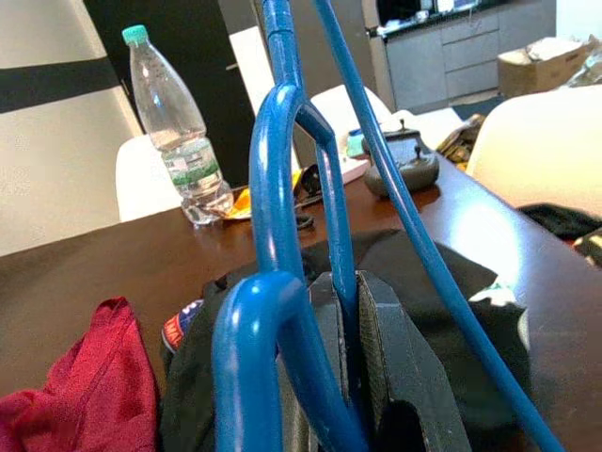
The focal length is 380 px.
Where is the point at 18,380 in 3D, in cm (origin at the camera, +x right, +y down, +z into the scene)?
(-27.6, 15.6, 37.1)

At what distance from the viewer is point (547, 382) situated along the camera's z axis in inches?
8.47

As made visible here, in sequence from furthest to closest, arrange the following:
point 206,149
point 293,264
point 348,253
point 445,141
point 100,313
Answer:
1. point 445,141
2. point 206,149
3. point 100,313
4. point 348,253
5. point 293,264

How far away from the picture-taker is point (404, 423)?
0.06 meters

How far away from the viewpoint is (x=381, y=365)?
0.07 m

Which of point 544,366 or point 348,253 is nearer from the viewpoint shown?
point 348,253

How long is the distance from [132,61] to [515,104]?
0.60m

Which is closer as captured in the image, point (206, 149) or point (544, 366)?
point (544, 366)

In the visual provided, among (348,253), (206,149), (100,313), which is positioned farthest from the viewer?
(206,149)

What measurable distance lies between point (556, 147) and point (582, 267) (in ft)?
1.31

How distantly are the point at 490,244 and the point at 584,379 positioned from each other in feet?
0.50

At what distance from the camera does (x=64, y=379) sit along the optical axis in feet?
1.05

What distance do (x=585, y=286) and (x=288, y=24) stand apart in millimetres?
290

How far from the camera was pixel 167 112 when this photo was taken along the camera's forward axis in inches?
21.06

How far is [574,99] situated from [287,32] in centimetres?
66.5

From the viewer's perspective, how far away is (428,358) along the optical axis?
0.236ft

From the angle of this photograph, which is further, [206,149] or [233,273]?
[206,149]

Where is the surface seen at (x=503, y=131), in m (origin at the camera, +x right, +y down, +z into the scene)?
(0.341, -0.151, 0.640)

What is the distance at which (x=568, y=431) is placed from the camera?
0.19 meters

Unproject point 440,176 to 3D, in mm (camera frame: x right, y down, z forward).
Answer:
(190, -61, 521)

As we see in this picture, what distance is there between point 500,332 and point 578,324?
0.287 feet

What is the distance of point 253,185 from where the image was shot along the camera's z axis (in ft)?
0.20

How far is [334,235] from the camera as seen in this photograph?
9.6 centimetres
